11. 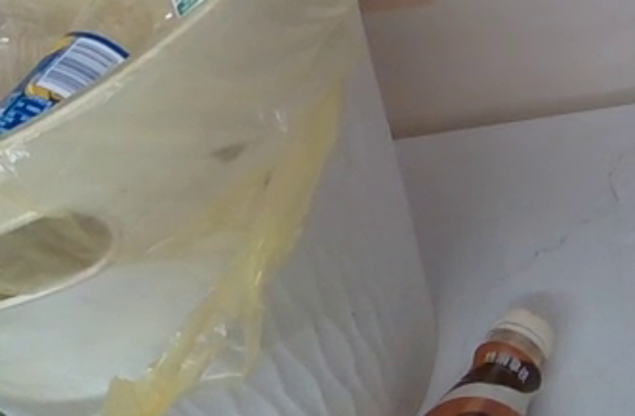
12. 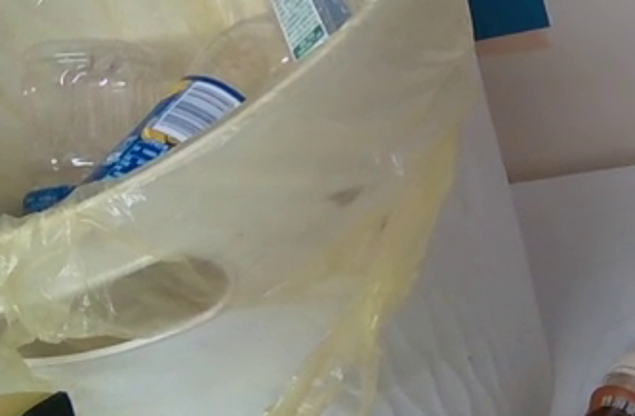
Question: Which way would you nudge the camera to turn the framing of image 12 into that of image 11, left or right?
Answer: right

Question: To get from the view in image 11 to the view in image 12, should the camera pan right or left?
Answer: left

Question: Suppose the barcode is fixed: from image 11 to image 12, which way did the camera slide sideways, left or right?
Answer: left

